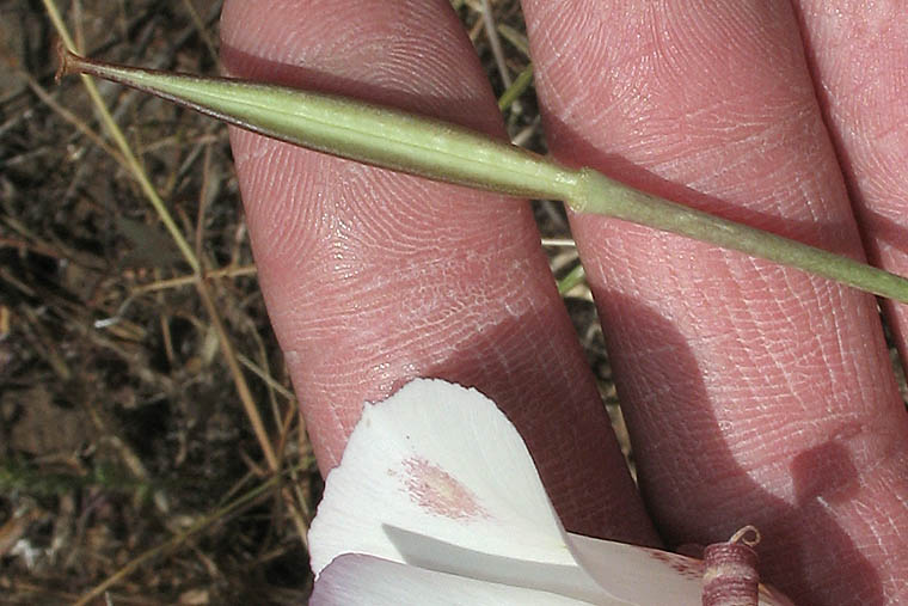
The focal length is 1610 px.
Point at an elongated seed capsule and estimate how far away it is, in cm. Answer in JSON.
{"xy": [351, 129], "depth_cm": 10.7}
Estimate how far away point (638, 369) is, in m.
0.128
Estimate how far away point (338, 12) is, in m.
0.120
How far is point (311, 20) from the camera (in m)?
0.119
